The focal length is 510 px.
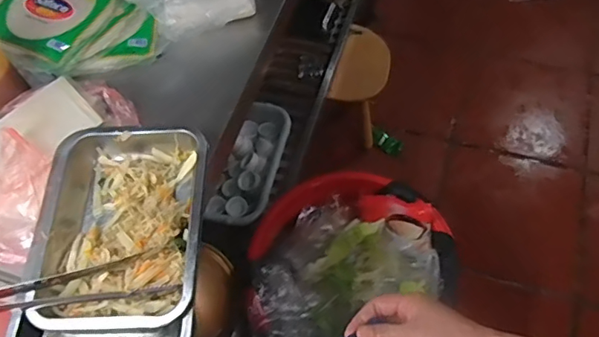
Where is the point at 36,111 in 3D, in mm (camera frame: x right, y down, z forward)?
(-378, -82, 738)

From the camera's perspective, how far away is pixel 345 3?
5.260ft

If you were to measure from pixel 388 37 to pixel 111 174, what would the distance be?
4.443 ft

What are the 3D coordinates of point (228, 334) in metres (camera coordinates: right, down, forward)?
(-0.155, 0.363, 1.125)

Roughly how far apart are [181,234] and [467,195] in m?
1.164

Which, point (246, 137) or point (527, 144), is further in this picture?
point (527, 144)

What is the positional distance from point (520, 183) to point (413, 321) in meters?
1.244

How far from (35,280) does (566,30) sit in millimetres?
2064

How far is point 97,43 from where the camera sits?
0.818 meters

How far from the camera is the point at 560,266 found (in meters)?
1.468

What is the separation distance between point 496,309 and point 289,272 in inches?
24.59

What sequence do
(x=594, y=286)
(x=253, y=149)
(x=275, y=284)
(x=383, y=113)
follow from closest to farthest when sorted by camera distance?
1. (x=275, y=284)
2. (x=253, y=149)
3. (x=594, y=286)
4. (x=383, y=113)

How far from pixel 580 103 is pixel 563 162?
0.217 metres

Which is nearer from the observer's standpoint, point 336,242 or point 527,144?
point 336,242

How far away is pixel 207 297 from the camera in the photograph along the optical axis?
1025 millimetres

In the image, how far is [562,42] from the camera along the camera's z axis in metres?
1.987

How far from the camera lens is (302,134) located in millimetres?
1361

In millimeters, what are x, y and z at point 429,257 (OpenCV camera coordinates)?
(270, 184, 1058)

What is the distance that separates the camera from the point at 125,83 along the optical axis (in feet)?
2.647

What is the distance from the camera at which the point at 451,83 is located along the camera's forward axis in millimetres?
1755

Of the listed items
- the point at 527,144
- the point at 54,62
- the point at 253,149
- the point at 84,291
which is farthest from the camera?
the point at 527,144

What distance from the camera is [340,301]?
1.031 meters

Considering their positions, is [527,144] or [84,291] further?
[527,144]
